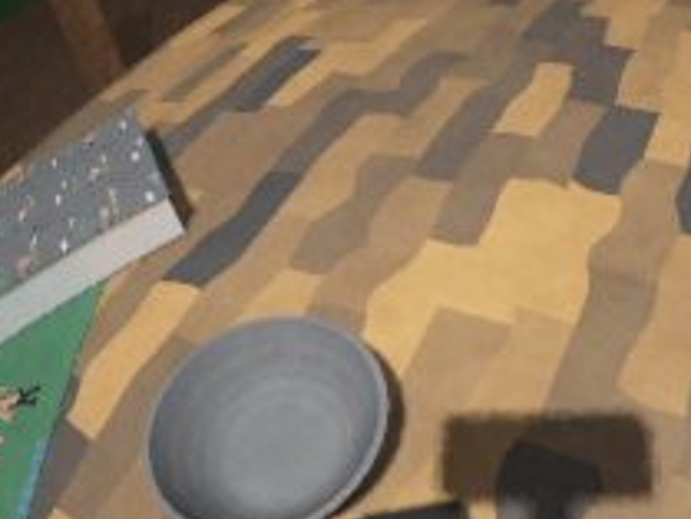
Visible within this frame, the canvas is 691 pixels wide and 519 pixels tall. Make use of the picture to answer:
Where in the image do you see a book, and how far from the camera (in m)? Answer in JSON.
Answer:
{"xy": [28, 252], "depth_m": 0.330}

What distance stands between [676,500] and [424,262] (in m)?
0.15

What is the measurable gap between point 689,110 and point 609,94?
0.05 metres

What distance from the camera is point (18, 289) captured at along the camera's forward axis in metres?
0.32

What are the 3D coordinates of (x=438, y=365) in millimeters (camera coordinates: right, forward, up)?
(37, 246, -43)

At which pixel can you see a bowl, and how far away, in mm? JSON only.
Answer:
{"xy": [266, 428], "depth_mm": 239}

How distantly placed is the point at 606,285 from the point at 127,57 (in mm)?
2655

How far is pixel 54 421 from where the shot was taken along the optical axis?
0.27 meters

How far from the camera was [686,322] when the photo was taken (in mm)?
232

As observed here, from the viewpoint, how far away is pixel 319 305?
0.937ft

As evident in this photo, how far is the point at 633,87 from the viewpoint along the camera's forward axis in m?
0.37

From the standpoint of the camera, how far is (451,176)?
333mm

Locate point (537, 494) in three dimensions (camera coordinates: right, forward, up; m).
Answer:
(0.065, 0.196, -0.081)

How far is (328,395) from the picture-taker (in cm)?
24.0

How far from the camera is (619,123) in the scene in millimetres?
341
